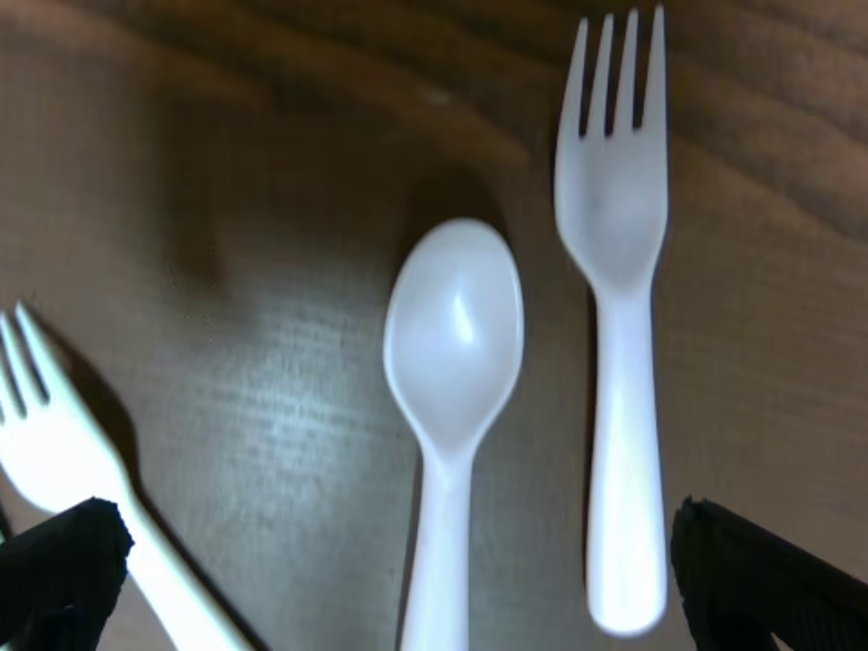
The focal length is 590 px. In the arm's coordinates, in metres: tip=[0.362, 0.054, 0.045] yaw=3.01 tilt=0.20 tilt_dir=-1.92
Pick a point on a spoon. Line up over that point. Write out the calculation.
Spoon: pixel (454, 328)
Spot straight below the gripper: (380, 400)
Offset right in the picture ≈ 0.016 m
Offset up in the picture ≈ 0.021 m
Picture right, in the arm's axes = (cos(yaw), sin(yaw)) = (cos(3.01), sin(3.01)) = (-0.991, 0.131)
Picture up, in the arm's axes = (-sin(yaw), cos(yaw)) = (-0.131, -0.991)
Move = offset right · picture right + offset up · picture up = 0.016 · (-0.991, 0.131) + 0.021 · (-0.131, -0.991) = (-0.019, -0.019) m
New position = tip + move = (0.362, 0.054) + (-0.019, -0.019) = (0.343, 0.035) m
Distance to move = √((-0.019)² + (-0.019)²) = 0.027 m
Lined up to begin with (within 0.02 m)? 0.027 ≥ 0.02, so no
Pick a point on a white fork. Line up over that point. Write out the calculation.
White fork: pixel (612, 165)
Spot straight below the gripper: (380, 400)
Offset right in the picture ≈ 0.052 m
Offset up in the picture ≈ 0.058 m
Picture right, in the arm's axes = (cos(yaw), sin(yaw)) = (cos(3.01), sin(3.01)) = (-0.991, 0.131)
Picture up, in the arm's axes = (-sin(yaw), cos(yaw)) = (-0.131, -0.991)
Move = offset right · picture right + offset up · picture up = 0.052 · (-0.991, 0.131) + 0.058 · (-0.131, -0.991) = (-0.059, -0.051) m
New position = tip + move = (0.362, 0.054) + (-0.059, -0.051) = (0.303, 0.003) m
Distance to move = √((-0.059)² + (-0.051)²) = 0.078 m
Lined up to begin with (within 0.02 m)? 0.078 ≥ 0.02, so no
